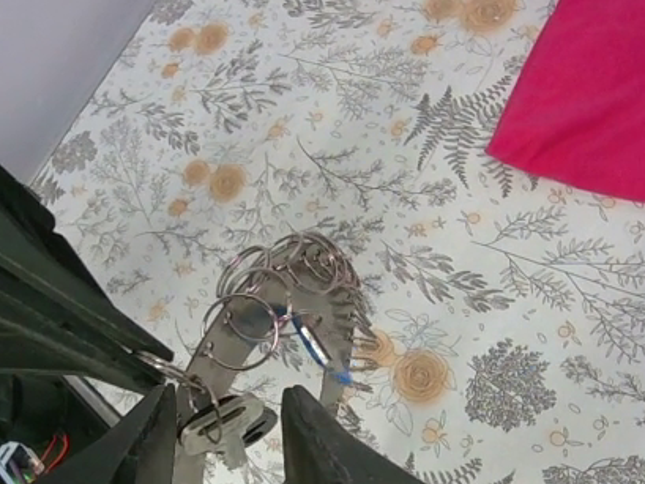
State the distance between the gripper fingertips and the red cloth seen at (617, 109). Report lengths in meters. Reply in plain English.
Roughly 0.415 metres.
